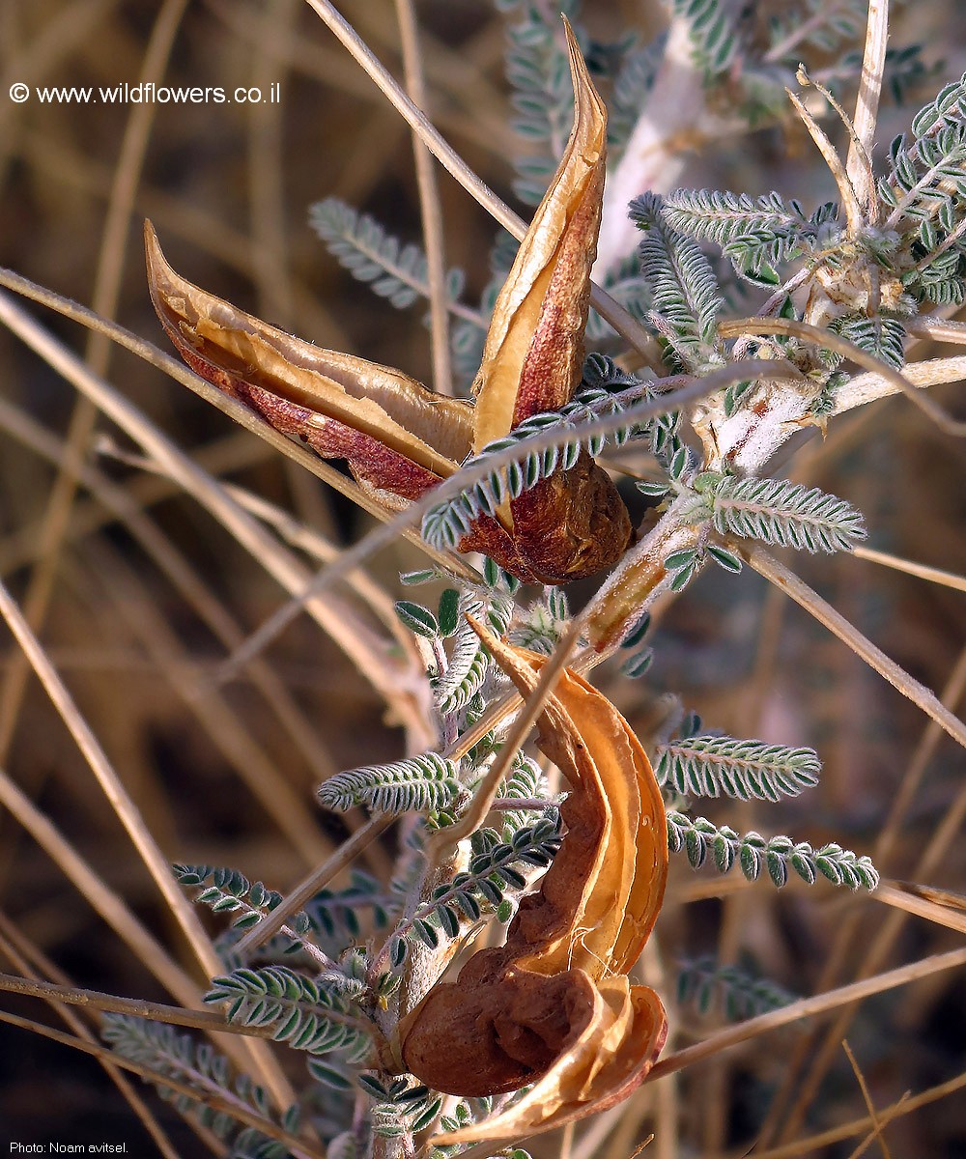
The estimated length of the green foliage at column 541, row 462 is 0.8 in.
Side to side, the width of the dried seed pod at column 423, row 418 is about 1.1 in.
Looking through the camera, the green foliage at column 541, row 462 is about 4.6 in away.
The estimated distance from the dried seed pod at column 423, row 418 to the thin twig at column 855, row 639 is 1.5 in.
